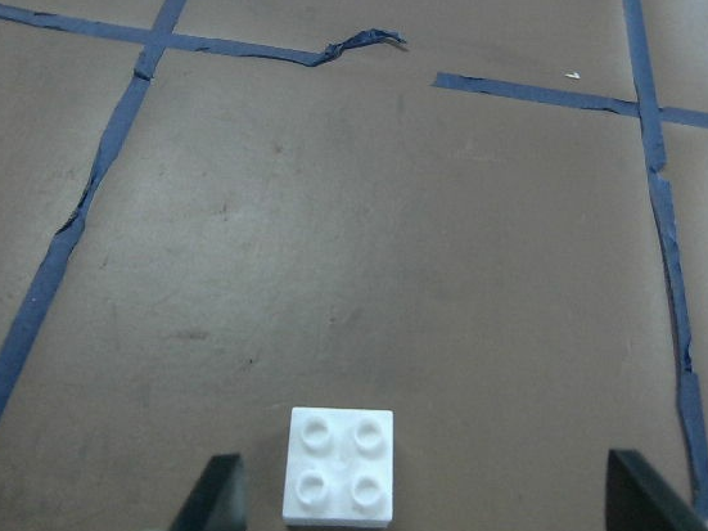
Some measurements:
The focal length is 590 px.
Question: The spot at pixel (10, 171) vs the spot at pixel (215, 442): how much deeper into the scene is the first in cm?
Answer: 4.9 centimeters

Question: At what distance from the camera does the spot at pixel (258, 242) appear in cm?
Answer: 23.8 centimeters

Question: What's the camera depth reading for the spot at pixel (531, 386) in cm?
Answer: 21.3 centimeters

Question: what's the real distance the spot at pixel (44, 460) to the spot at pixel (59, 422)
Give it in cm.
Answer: 1.2 centimeters

